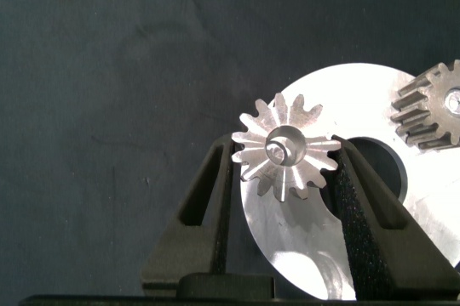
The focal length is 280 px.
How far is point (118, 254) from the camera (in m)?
0.159
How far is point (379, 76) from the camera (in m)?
0.164
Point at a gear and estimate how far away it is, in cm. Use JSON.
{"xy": [446, 104], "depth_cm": 13.3}
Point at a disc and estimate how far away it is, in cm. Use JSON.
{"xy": [295, 226], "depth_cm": 15.6}
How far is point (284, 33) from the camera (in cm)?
17.1
